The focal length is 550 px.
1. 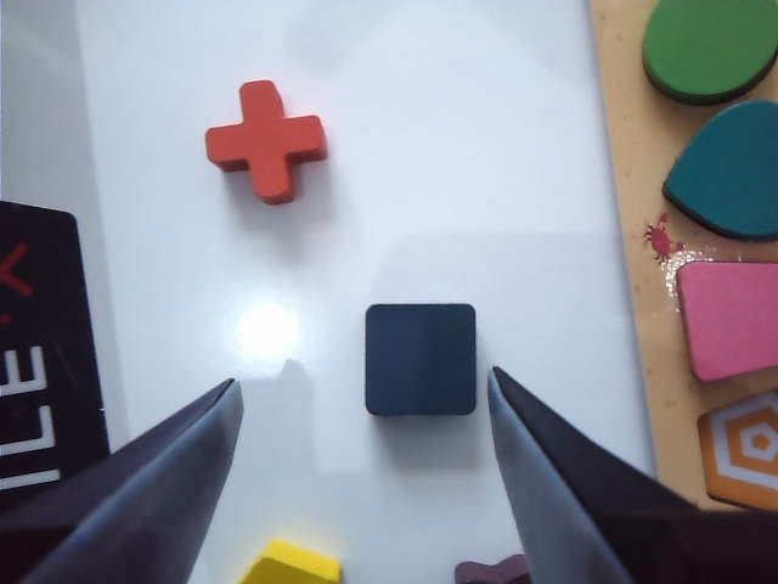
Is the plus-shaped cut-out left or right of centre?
left

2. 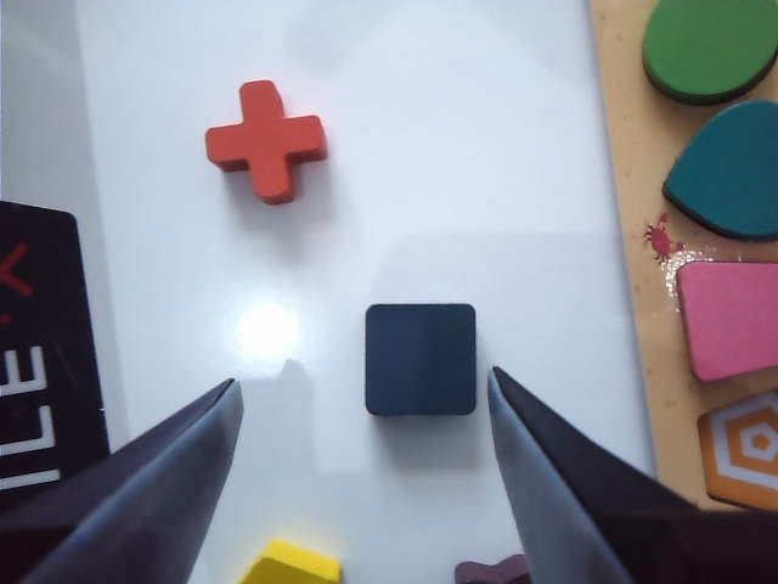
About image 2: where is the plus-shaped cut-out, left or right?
left

